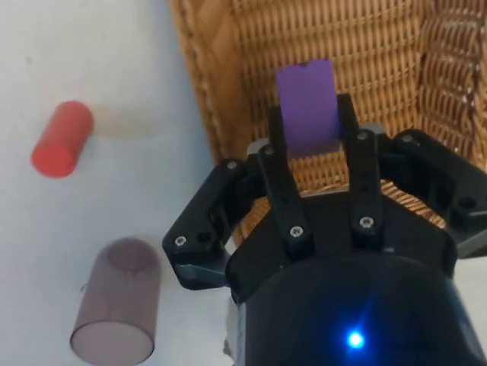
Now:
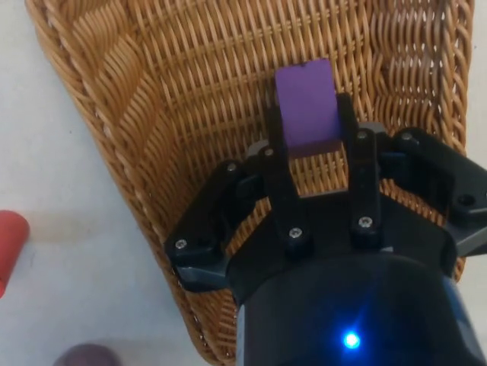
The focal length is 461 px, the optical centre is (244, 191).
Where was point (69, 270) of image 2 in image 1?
[125, 164]
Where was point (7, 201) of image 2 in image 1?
[78, 92]
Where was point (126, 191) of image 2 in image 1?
[196, 78]
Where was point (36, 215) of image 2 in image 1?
[102, 108]
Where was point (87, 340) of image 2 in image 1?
[133, 234]
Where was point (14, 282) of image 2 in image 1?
[75, 171]
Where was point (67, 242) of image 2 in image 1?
[126, 137]
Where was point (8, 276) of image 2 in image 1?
[80, 155]
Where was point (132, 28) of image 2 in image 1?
out of view
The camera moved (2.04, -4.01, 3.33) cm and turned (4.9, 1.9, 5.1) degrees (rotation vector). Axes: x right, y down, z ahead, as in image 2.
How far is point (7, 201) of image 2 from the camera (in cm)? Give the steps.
Same point in image 1: (78, 92)
Lens distortion: small
With the camera's turn undone = (78, 92) rotated by (-4.9, -1.9, -5.1) degrees = (56, 147)
Parallax in y = 147 − 201 = -54 px
Pixels from centre = 147 − 191 = -44 px
Depth = (focal length × move down − pixels from centre × move ahead) / parallax = (461 × (-4.01) − (-44) × 3.33) / (-54) = (-1848.61 − (-146.52)) / (-54) = -1702.09 / (-54) = 31.5 cm
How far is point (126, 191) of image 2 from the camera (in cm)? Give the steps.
Same point in image 1: (196, 78)
Lens distortion: small
With the camera's turn undone = (196, 78) rotated by (-4.9, -1.9, -5.1) degrees = (173, 124)
Parallax in y = 124 − 191 = -67 px
Pixels from centre = 124 − 191 = -67 px
Depth = (focal length × move down − pixels from centre × move ahead) / parallax = (461 × (-4.01) − (-67) × 3.33) / (-67) = (-1848.61 − (-223.11)) / (-67) = -1625.5 / (-67) = 24.3 cm
